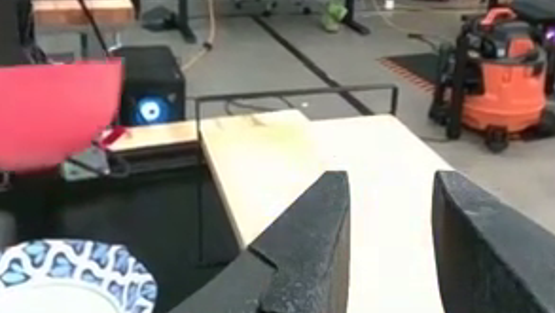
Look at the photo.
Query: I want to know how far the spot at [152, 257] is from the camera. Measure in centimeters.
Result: 64 cm.
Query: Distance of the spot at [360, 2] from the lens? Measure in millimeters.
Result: 4810 mm.
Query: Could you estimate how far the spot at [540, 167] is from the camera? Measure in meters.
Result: 2.54 m.
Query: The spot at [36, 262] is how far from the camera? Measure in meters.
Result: 0.60 m.
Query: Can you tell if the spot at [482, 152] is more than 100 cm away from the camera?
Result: Yep.
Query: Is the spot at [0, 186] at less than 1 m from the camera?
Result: Yep.
